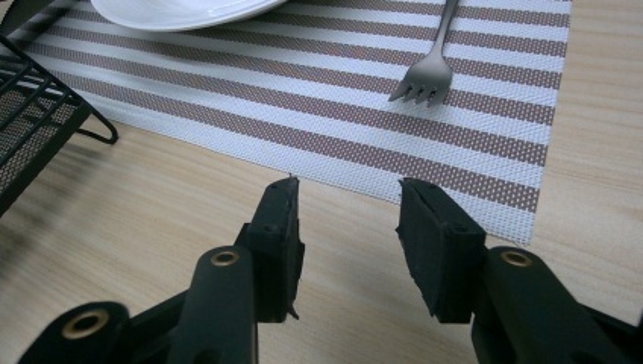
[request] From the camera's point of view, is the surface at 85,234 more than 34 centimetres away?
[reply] No
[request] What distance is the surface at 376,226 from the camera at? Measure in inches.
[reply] Roughly 5.5 inches.
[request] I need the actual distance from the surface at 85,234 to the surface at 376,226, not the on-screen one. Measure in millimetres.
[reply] 148 millimetres
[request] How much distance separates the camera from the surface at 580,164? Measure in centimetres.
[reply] Roughly 13.7 centimetres.
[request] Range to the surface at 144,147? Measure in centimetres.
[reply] Roughly 19.1 centimetres.
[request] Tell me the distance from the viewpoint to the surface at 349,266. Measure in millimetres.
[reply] The surface at 349,266 sits about 135 millimetres away.
